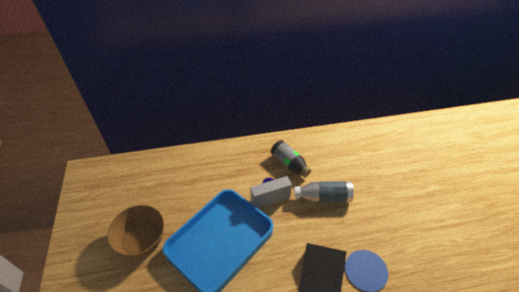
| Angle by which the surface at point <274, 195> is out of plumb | 1 deg |
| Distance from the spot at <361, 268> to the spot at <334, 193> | 19cm |
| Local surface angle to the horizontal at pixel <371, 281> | 0 deg |
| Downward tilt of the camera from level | 49 deg |
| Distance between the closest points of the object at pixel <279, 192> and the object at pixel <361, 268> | 21cm |
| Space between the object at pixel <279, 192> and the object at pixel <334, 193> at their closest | 1cm |
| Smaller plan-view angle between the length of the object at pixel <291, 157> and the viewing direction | 40 deg |
